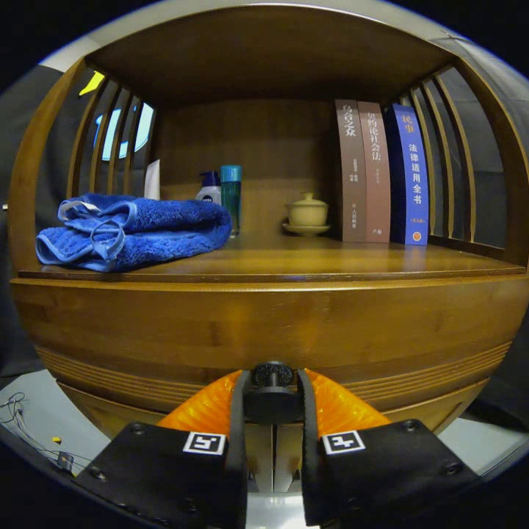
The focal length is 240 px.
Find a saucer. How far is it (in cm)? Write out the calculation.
Position in the image: (307, 231)
Edges: (285, 229), (325, 231)
Apparent size = sqrt((325 - 285)**2 + (231 - 229)**2) = 40 px
Real size ~ 6.7 cm
Distance = focal length * real size / apparent size = 240 * 6.7 / 40 = 40.2 cm
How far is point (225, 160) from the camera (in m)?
0.43
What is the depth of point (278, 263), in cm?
17.8
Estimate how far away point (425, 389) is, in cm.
14.5
